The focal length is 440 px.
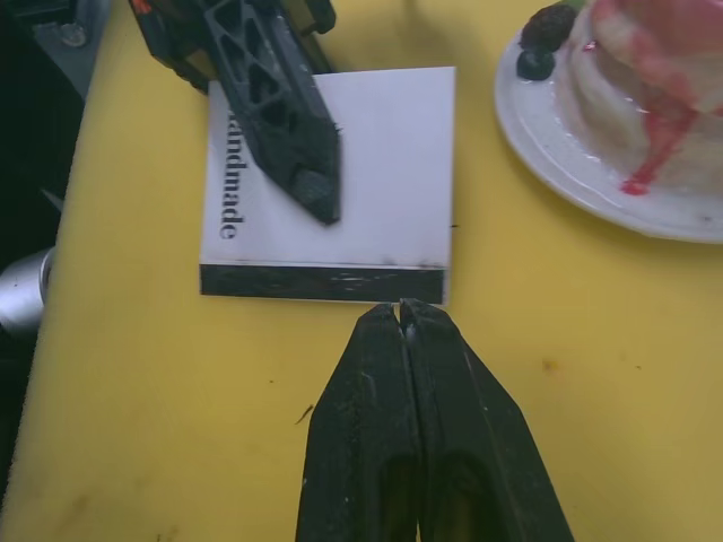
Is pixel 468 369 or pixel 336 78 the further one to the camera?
pixel 336 78

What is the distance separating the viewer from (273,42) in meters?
0.132

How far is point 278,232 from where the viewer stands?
0.468ft

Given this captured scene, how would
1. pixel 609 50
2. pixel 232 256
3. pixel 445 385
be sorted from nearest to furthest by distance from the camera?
pixel 445 385 → pixel 609 50 → pixel 232 256

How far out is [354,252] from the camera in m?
0.135

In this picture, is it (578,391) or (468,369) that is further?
(578,391)

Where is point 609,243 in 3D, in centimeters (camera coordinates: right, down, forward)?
(8.2, -0.8, 14.6)

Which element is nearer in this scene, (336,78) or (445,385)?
(445,385)

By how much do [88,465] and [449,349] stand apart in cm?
11.6

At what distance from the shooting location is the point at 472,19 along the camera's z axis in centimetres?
19.2

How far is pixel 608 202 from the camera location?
5.31 inches

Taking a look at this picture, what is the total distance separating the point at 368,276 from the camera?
134 mm

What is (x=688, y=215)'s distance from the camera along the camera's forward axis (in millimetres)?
128

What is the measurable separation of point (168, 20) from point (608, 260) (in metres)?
0.161

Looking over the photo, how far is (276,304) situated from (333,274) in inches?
0.83

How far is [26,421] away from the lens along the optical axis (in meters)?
0.132

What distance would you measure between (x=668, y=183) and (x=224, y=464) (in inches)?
5.98

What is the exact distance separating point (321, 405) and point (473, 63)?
0.539 ft

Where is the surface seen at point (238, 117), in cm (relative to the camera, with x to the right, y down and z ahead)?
(-3.9, -4.7, 13.9)

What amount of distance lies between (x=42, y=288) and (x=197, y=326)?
0.222 m

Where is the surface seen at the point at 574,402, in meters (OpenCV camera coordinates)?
(0.060, 0.038, 0.123)

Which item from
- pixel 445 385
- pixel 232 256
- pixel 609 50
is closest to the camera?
pixel 445 385

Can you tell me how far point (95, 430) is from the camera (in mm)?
130
